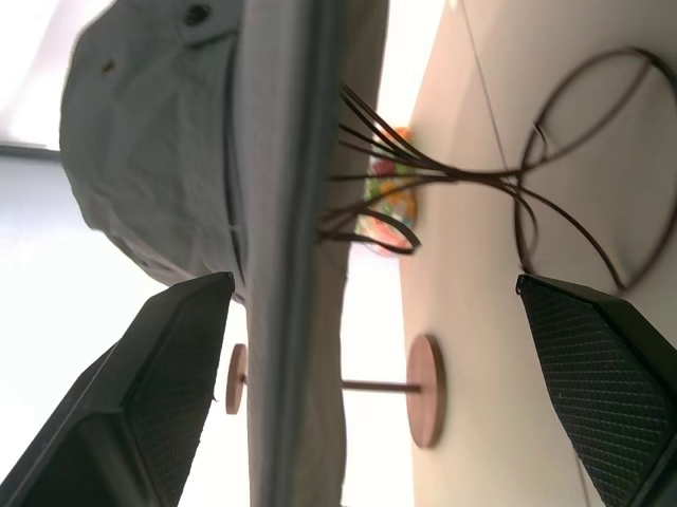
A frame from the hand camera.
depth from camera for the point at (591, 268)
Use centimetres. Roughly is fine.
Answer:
25 cm
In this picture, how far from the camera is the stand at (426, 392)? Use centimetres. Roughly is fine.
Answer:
51 cm
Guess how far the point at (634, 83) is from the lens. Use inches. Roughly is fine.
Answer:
9 in
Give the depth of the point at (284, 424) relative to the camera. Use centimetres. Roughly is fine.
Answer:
8 cm
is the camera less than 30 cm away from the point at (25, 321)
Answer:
no
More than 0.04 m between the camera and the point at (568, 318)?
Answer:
yes
